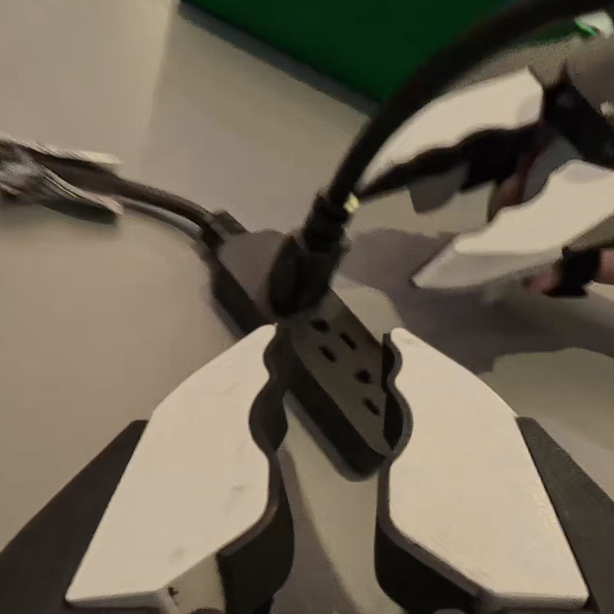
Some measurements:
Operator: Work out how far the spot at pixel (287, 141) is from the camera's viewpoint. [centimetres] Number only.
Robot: 31.9
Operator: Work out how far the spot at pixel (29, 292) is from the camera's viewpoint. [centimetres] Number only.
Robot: 20.3
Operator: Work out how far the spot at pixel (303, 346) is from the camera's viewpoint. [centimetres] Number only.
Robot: 19.6
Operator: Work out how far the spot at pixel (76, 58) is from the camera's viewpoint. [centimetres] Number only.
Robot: 30.2
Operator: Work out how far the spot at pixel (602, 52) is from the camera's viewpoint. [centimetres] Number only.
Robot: 21.0
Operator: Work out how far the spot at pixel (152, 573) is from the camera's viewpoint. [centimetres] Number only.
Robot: 6.3
